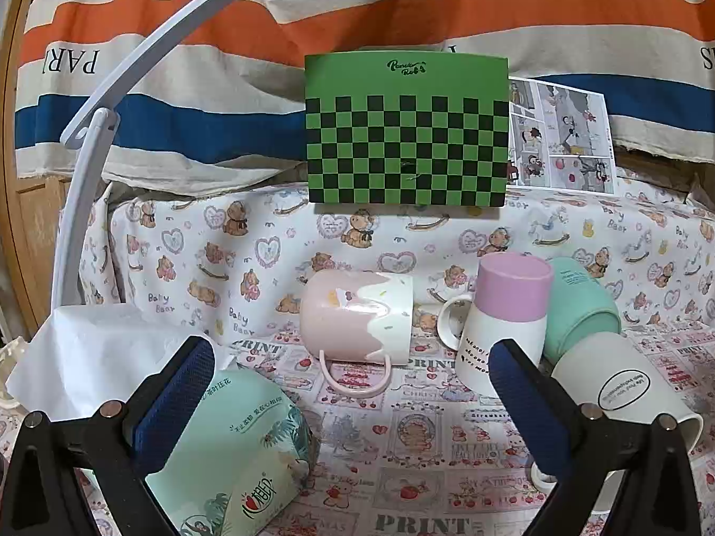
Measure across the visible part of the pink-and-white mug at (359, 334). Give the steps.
Real size ≈ 8.9 cm
Opposite edges: (300, 331), (410, 337)
Size in pixels = sqrt((410 - 300)^2 + (337 - 331)^2) = 110 px
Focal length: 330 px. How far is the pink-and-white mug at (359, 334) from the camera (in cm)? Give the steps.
Distance from the camera = focal length * real size / size in pixels = 330 * 8.9 / 110 = 26.7 cm
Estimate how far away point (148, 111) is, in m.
0.30
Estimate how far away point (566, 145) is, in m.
0.34
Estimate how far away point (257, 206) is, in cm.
31.9
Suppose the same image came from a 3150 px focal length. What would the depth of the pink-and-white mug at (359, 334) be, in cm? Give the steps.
Distance from the camera = focal length * real size / size in pixels = 3150 * 8.9 / 110 = 254.9 cm
